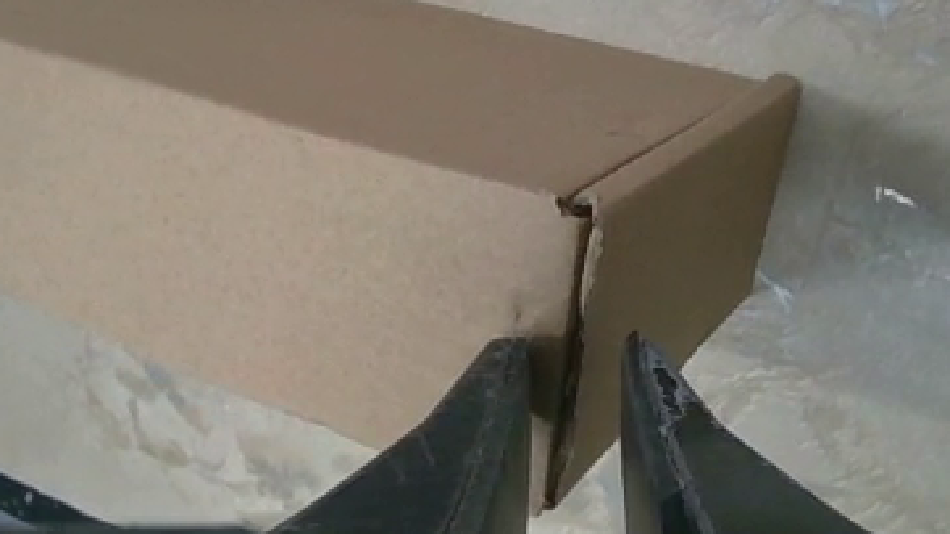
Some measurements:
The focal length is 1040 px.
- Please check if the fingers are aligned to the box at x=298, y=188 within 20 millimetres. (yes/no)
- no
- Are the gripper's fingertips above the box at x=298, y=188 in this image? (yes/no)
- No.
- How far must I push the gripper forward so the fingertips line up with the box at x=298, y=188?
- 24 millimetres.
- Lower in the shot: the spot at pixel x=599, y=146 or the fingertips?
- The fingertips.
